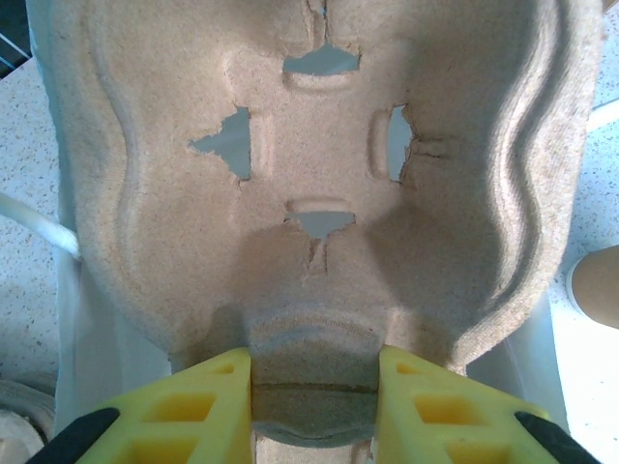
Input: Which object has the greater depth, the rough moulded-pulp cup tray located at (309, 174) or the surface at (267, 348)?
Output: The rough moulded-pulp cup tray located at (309, 174).
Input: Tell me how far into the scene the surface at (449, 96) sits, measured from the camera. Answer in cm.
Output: Approximately 8.7 centimeters.
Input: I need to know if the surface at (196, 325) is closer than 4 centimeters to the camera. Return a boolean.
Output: False
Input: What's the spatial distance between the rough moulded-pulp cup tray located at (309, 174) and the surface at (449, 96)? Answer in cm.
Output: Approximately 4.3 centimeters.
